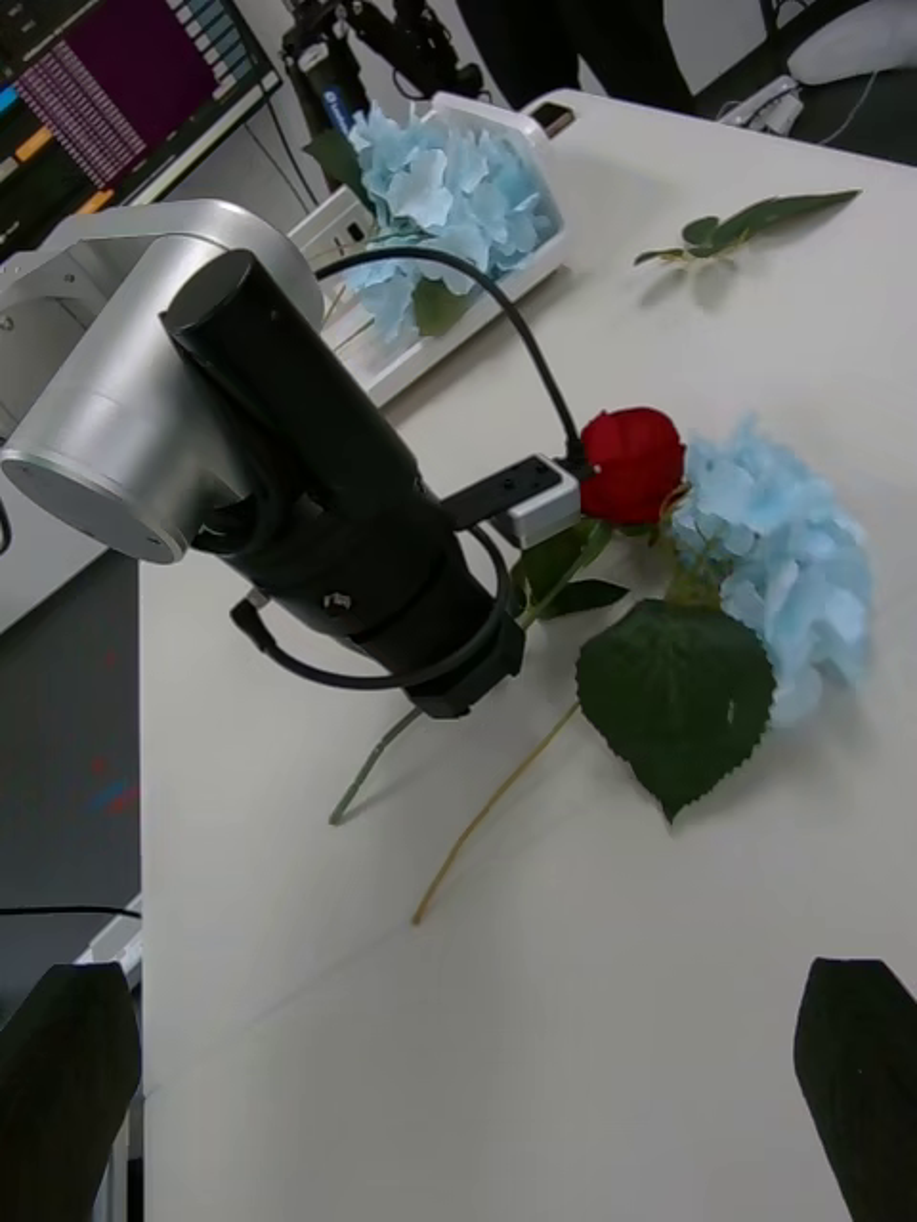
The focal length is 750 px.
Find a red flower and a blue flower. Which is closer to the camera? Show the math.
Red flower: pixel (629, 461), depth ≈ 38.6 cm
Blue flower: pixel (776, 547), depth ≈ 32.8 cm
Compare the depths: 32.8 < 38.6
Answer: blue flower
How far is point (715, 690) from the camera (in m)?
0.331
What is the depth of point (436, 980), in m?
0.370
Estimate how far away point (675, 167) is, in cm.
68.3
